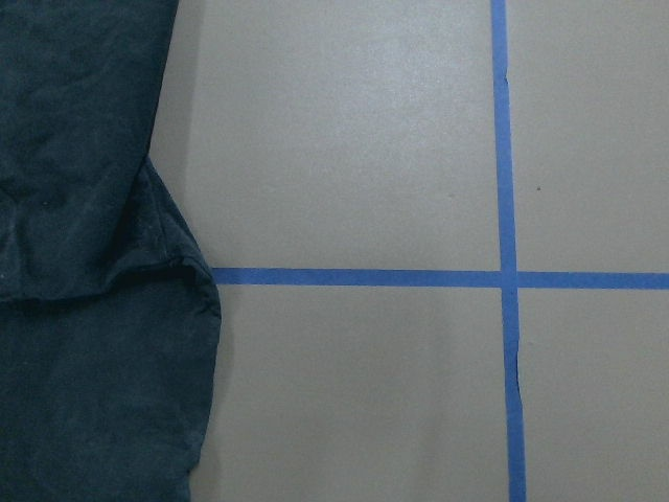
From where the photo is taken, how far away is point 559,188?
11.86 inches

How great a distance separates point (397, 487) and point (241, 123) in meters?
0.234

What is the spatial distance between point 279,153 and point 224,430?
0.166 m

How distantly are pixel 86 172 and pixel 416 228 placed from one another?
7.80 inches

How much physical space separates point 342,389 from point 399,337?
45mm

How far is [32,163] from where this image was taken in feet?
0.936

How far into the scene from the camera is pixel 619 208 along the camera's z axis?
0.985 ft

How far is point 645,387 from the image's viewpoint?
283mm

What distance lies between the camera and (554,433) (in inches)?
10.90

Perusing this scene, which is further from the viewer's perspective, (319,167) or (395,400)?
(319,167)

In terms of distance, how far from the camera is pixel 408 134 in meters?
0.305

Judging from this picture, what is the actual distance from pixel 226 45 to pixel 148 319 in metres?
0.179

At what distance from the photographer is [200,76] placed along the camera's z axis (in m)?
0.309

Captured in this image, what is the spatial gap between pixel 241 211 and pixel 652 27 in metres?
0.299

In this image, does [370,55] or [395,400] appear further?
[370,55]

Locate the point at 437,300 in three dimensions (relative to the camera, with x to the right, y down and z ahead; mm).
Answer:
(60, 30, 288)

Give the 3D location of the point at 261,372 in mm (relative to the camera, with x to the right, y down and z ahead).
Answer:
(-43, 71, 278)

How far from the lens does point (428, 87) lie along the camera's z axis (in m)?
0.310

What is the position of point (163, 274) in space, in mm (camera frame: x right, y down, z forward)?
(-100, 15, 282)

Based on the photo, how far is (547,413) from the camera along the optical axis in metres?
0.279
